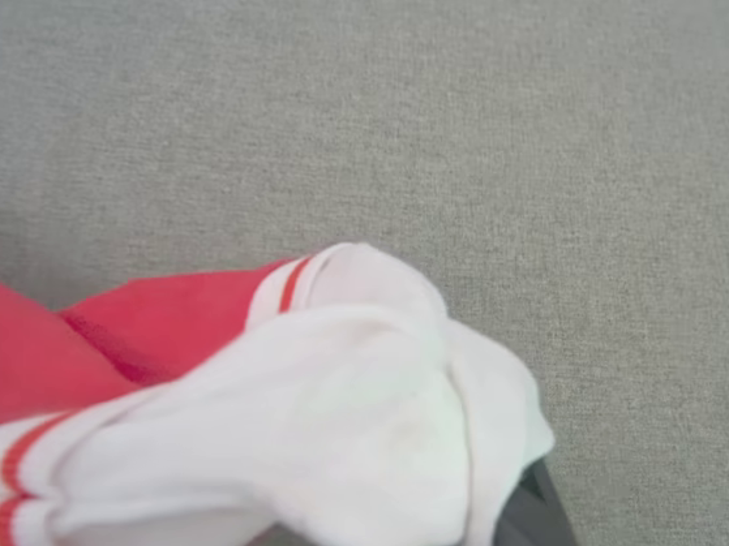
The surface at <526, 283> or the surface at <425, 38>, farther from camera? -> It's the surface at <425, 38>.
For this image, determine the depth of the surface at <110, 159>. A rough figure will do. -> The surface at <110, 159> sits about 26 centimeters away.
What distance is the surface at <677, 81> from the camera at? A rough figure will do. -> I'd estimate 30 centimeters.
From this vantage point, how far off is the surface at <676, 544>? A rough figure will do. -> 20 centimeters from the camera.
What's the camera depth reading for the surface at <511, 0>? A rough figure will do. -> Depth: 32 centimeters.
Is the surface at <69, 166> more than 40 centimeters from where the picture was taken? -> No.
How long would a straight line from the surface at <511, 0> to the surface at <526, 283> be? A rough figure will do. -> I'd say 16 centimeters.
